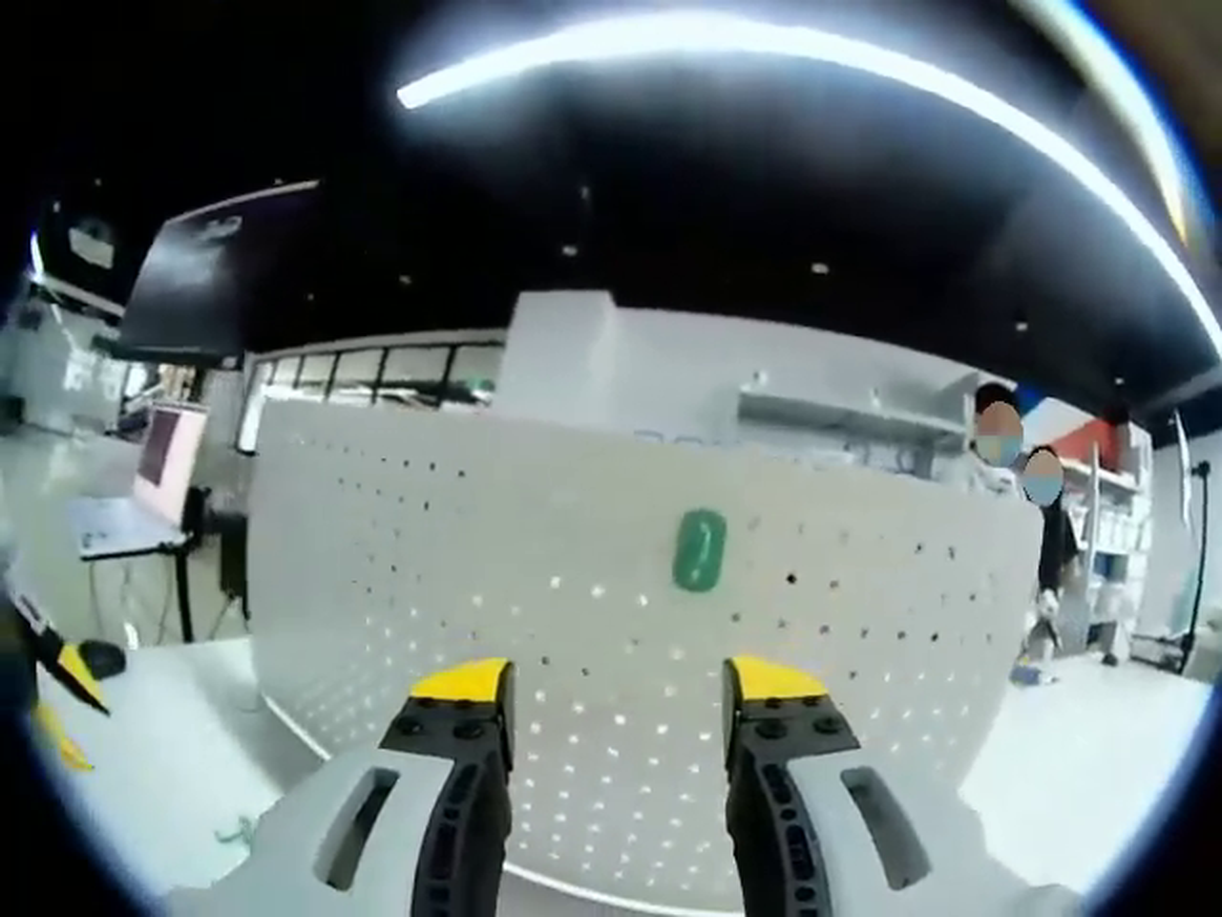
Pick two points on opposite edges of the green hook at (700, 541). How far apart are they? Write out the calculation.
Real size ≈ 4.5 cm
Edges: (693, 592), (705, 509)
Size in pixels = √((705 - 693)² + (592 - 509)²) = 84 px
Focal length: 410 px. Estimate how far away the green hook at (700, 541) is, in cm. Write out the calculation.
Distance from the camera = focal length · real size / size in pixels = 410 · 4.5 / 84 = 22.0 cm
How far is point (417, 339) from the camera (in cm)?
377.7
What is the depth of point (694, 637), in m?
0.205
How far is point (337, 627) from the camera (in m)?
0.265
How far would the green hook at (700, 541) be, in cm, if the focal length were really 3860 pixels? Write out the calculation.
Distance from the camera = focal length · real size / size in pixels = 3860 · 4.5 / 84 = 206.8 cm
